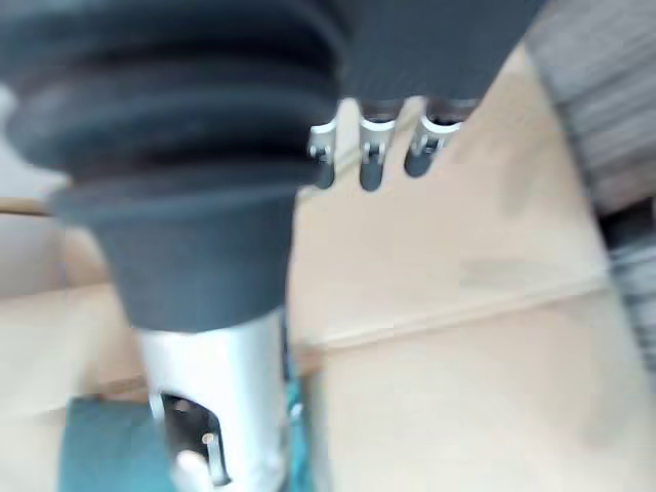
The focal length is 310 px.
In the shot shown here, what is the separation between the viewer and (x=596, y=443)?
0.709ft

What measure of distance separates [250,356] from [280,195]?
3.8 centimetres

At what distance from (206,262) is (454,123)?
11.0cm

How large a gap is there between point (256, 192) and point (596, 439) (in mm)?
298

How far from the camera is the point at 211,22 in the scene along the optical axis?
44 millimetres

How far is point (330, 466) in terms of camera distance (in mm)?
378

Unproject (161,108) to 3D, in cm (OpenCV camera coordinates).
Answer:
(-2.4, -2.3, 4.7)

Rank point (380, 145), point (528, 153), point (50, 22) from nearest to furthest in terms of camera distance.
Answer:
point (50, 22)
point (380, 145)
point (528, 153)

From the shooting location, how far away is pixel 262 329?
7.6 cm

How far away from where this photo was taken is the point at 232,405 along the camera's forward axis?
65 millimetres

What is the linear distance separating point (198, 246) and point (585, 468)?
1.012 ft

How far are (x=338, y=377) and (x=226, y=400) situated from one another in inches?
12.86

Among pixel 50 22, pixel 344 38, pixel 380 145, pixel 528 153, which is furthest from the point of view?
pixel 528 153

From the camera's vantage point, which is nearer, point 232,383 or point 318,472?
point 232,383

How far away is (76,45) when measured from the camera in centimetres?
4.0

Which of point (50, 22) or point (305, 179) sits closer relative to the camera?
point (50, 22)

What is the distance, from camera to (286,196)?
69 mm

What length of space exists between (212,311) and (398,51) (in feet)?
0.24

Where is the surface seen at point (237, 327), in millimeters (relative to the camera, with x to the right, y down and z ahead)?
(-19, 16, 71)

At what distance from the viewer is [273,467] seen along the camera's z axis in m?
0.08

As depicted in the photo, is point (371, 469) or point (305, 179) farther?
point (371, 469)

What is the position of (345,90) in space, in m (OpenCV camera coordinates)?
(0.007, -0.042, 0.079)

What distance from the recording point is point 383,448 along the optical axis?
323 mm
